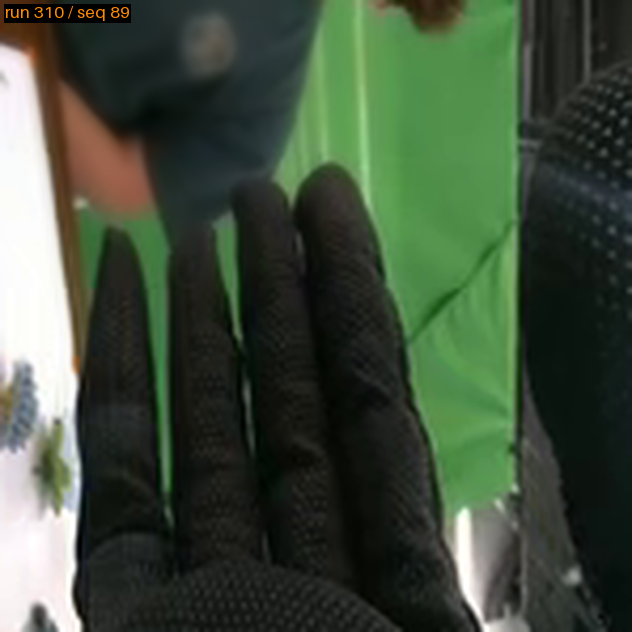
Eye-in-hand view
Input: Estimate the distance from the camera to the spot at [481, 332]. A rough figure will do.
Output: 1.5 m
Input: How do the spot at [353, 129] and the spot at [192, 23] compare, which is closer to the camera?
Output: the spot at [192, 23]
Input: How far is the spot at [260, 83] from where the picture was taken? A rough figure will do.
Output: 0.8 m
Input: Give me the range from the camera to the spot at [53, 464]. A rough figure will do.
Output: 0.3 m
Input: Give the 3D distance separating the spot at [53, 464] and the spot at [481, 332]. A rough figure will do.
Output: 1.3 m
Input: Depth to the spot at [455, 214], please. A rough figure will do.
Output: 1.4 m
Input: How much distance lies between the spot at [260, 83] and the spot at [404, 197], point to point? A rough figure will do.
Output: 0.7 m
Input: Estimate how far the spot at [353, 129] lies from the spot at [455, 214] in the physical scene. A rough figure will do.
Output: 0.3 m
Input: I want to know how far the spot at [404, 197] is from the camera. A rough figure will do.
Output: 1.4 m
